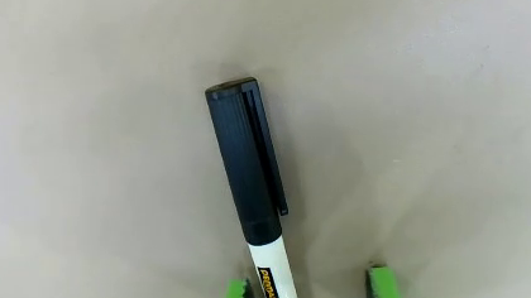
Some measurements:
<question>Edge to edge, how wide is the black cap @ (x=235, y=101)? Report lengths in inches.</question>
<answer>roughly 0.6 inches</answer>
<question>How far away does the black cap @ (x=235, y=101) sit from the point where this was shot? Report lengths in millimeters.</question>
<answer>Close to 128 millimeters.</answer>
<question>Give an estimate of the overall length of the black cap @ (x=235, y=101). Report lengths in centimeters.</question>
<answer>Around 5.1 centimeters long.</answer>
